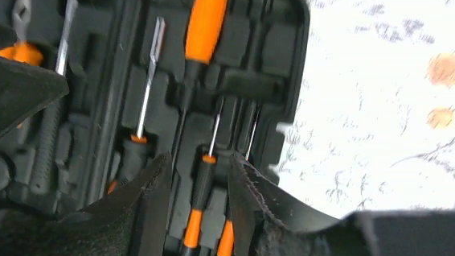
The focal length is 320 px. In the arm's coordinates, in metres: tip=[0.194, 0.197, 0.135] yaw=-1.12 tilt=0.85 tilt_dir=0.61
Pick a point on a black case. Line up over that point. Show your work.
Black case: pixel (256, 68)
Spot straight below the gripper: (224, 139)
Error right in the picture ≈ 0.025 m
Error up in the picture ≈ 0.057 m
Picture right, in the arm's axes = (cos(yaw), sin(yaw)) = (cos(-1.12), sin(-1.12)) = (0.436, -0.900)
Picture up, in the arm's axes = (-sin(yaw), cos(yaw)) = (0.900, 0.436)
Move = error right × picture right + error up × picture up = 0.025 × (0.436, -0.900) + 0.057 × (0.900, 0.436) = (0.062, 0.002) m
Target = tip + move = (0.194, 0.197) + (0.062, 0.002) = (0.256, 0.199) m
Distance to move = √(0.062² + 0.002²) = 0.062 m
Lined up before moving (within 0.02 m)? 0.062 ≥ 0.02, so no
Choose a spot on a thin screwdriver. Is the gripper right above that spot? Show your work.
Thin screwdriver: pixel (202, 187)
Spot straight below the gripper: (224, 139)
Error right in the picture ≈ -0.018 m
Error up in the picture ≈ -0.040 m
Picture right, in the arm's axes = (cos(yaw), sin(yaw)) = (cos(-1.12), sin(-1.12)) = (0.436, -0.900)
Picture up, in the arm's axes = (-sin(yaw), cos(yaw)) = (0.900, 0.436)
Move = error right × picture right + error up × picture up = -0.018 × (0.436, -0.900) + (-0.040) × (0.900, 0.436) = (-0.044, -0.001) m
Target = tip + move = (0.194, 0.197) + (-0.044, -0.001) = (0.150, 0.196) m
Distance to move = √((-0.044)² + (-0.001)²) = 0.044 m
Lined up (within 0.02 m)? 0.044 ≥ 0.02, so no
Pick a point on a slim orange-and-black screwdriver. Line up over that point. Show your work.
Slim orange-and-black screwdriver: pixel (209, 8)
Spot straight below the gripper: (224, 139)
Error right in the picture ≈ -0.011 m
Error up in the picture ≈ 0.104 m
Picture right, in the arm's axes = (cos(yaw), sin(yaw)) = (cos(-1.12), sin(-1.12)) = (0.436, -0.900)
Picture up, in the arm's axes = (-sin(yaw), cos(yaw)) = (0.900, 0.436)
Move = error right × picture right + error up × picture up = -0.011 × (0.436, -0.900) + 0.104 × (0.900, 0.436) = (0.089, 0.055) m
Target = tip + move = (0.194, 0.197) + (0.089, 0.055) = (0.283, 0.252) m
Distance to move = √(0.089² + 0.055²) = 0.105 m
Lined up before moving (within 0.02 m)? 0.105 ≥ 0.02, so no
